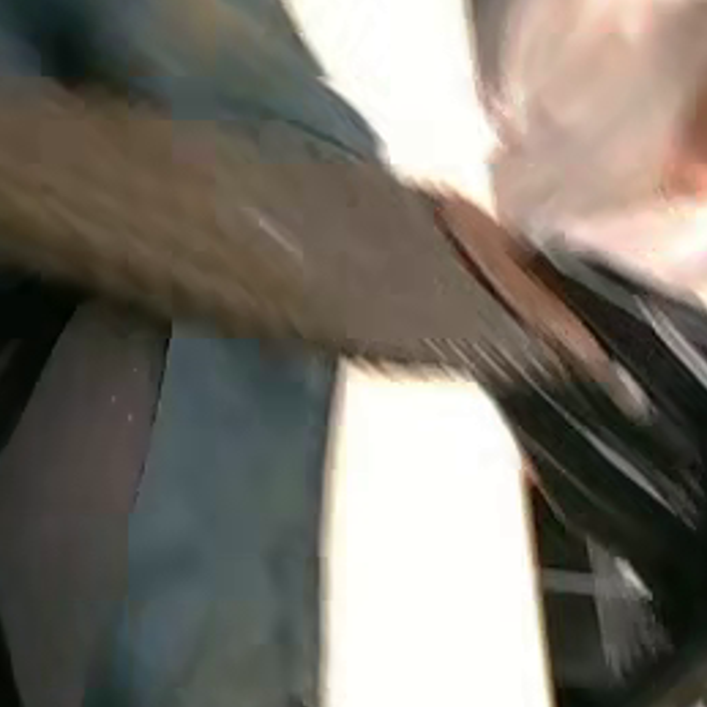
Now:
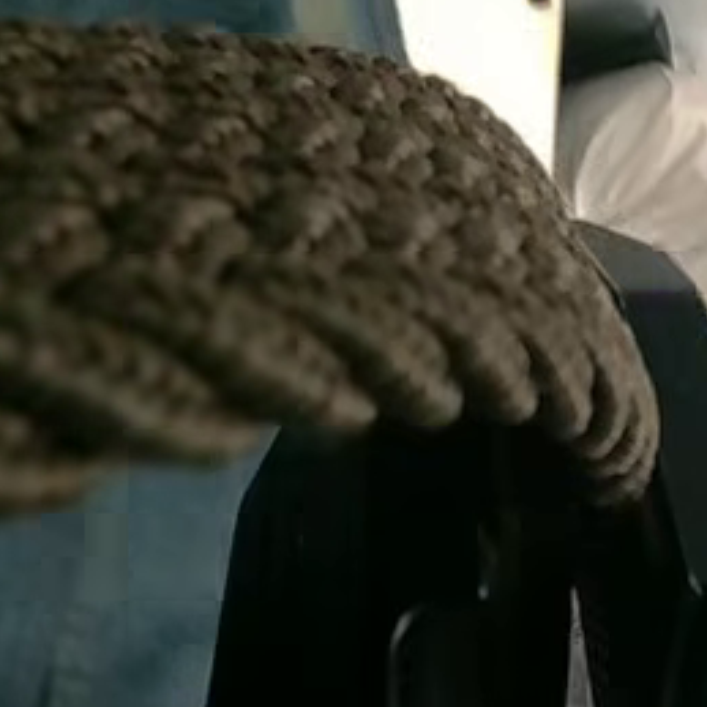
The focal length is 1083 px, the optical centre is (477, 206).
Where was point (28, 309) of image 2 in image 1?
on the gripper
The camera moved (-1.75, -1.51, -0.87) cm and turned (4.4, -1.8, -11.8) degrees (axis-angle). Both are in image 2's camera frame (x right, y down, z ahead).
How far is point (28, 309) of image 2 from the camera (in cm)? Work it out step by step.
Same point in image 1: it moves with the camera, so can't triangulate
Estimated depth ≈ 4.7 cm
